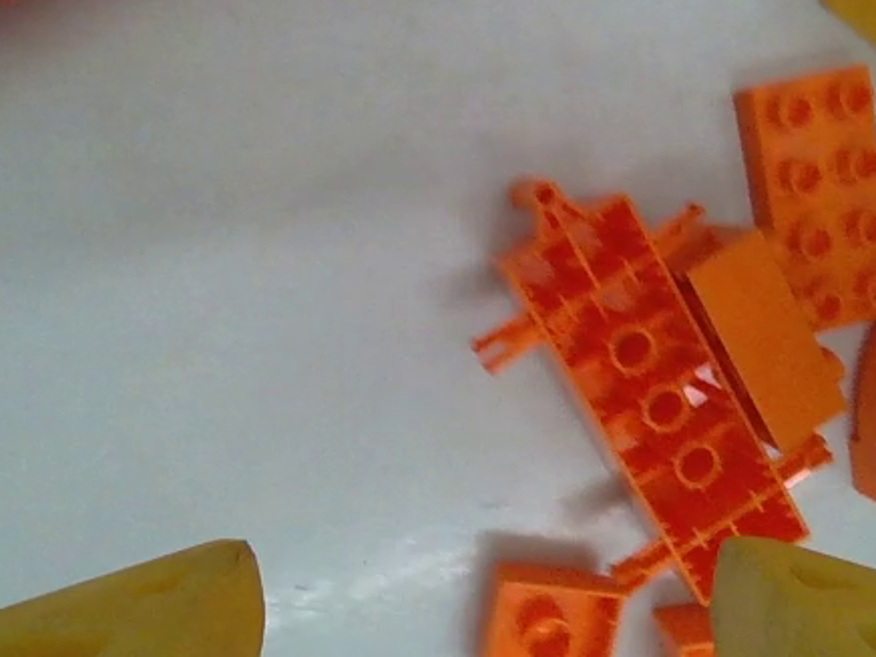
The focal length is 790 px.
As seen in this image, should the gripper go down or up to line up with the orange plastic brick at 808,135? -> up
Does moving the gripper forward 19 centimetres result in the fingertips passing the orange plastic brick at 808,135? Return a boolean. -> true
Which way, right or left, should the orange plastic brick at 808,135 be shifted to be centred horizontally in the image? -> left
